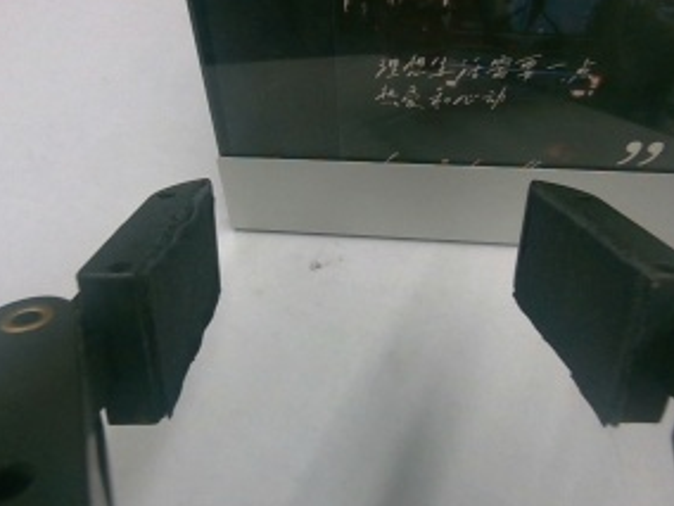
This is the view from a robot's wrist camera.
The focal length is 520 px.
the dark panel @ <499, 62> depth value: 128mm
